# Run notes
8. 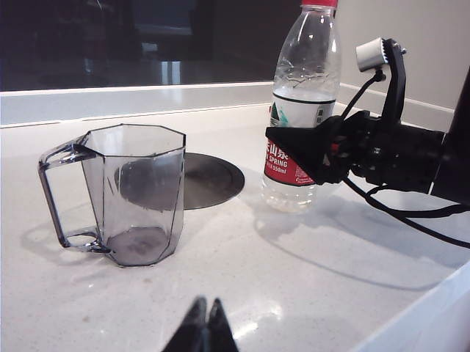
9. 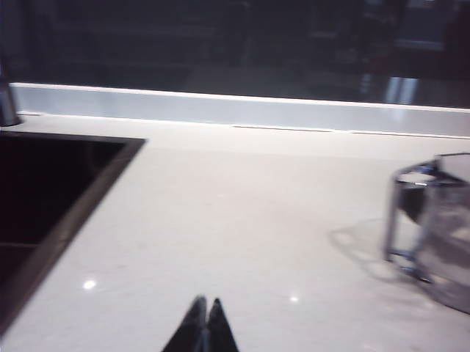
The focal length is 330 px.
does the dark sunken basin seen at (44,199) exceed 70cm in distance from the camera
no
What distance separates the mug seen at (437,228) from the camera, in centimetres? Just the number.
24.3
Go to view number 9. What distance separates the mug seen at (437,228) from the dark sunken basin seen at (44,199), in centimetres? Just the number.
38.2
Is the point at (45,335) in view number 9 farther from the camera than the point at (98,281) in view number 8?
no
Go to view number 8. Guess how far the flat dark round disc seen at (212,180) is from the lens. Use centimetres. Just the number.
44.0
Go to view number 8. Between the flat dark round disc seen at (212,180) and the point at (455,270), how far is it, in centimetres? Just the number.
28.3
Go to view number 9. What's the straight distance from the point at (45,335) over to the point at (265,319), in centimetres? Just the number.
14.4
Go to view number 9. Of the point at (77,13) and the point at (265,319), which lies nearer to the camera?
point at (265,319)
